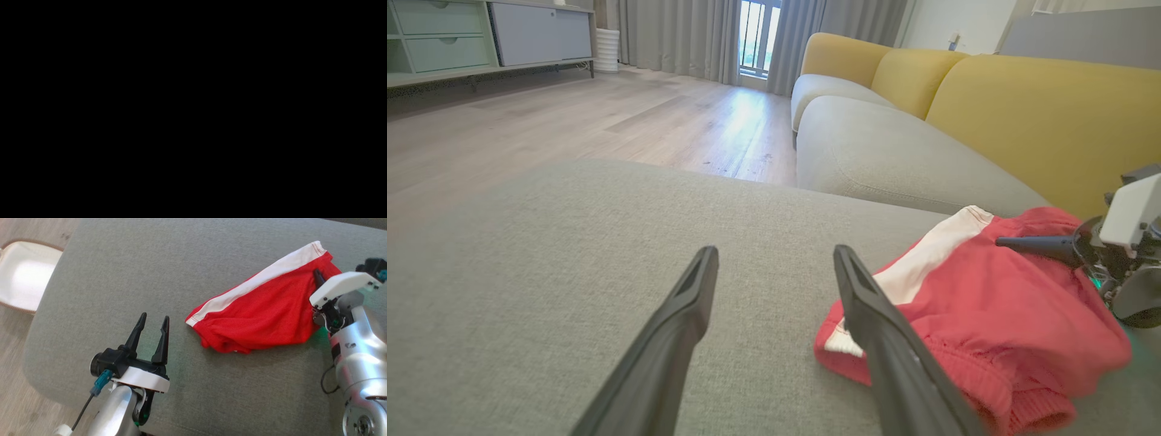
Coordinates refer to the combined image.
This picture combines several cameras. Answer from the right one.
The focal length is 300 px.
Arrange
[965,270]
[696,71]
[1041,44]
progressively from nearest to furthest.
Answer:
[965,270]
[1041,44]
[696,71]

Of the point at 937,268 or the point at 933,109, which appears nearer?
the point at 937,268

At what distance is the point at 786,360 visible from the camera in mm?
172

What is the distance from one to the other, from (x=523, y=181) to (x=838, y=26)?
11.722 ft

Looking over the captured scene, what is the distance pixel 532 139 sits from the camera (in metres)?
1.239

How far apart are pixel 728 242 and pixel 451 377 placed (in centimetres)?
18.1

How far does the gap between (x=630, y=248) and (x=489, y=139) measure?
1466 millimetres

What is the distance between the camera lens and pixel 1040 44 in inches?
47.85

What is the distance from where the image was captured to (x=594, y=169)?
14.28 inches

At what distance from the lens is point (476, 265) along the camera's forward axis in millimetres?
199

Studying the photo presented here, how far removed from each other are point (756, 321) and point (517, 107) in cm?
203.0

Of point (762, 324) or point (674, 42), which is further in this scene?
point (674, 42)

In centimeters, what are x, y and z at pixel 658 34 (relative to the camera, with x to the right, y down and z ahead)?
(-125.1, -213.6, 315.7)

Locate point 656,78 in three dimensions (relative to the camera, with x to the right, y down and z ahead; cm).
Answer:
(-115.8, -150.6, 288.5)

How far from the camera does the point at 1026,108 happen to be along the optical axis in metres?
0.864

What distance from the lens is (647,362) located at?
0.063 meters

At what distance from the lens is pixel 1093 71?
0.713m
